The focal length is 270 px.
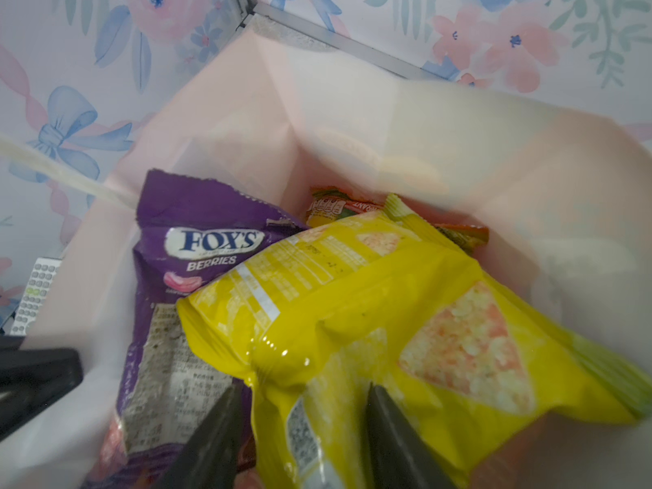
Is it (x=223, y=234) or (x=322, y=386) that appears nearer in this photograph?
(x=322, y=386)

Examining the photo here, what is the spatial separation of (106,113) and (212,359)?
0.502 metres

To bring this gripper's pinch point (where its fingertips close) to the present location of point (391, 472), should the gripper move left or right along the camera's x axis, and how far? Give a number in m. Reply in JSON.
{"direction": "right", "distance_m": 0.025}

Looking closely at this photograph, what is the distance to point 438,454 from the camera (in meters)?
0.086

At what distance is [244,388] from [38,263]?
51.6cm

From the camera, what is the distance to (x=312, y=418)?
77 millimetres

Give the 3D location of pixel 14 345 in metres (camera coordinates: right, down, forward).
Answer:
(-0.104, 0.032, 0.083)

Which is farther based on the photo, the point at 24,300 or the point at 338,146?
the point at 24,300

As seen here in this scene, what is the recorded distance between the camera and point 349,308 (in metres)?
0.095

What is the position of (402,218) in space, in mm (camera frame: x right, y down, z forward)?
(38, -12, 142)

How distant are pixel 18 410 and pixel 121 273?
5.1cm

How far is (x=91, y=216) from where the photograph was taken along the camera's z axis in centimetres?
9.3

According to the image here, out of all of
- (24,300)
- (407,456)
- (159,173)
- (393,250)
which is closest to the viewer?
(407,456)

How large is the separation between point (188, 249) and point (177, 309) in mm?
29

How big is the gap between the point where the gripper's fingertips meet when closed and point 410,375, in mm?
38

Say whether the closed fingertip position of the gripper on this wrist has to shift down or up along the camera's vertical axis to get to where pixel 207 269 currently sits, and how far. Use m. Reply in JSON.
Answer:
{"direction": "up", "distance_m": 0.040}

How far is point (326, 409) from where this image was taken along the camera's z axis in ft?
0.255

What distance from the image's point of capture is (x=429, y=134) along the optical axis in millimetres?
110

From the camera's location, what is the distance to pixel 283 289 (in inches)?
4.01

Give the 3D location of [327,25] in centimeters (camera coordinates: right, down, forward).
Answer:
(0.0, -34.0, 45.5)

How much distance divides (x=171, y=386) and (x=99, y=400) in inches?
1.06

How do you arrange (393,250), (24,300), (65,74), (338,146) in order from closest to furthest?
(393,250), (338,146), (65,74), (24,300)

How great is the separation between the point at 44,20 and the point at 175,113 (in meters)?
0.422

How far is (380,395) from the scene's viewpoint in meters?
0.086

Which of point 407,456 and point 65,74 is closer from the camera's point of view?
point 407,456

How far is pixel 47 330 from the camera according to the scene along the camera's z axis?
89 mm

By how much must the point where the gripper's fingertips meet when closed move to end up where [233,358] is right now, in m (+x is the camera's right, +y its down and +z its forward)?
(-0.025, -0.012, 0.002)
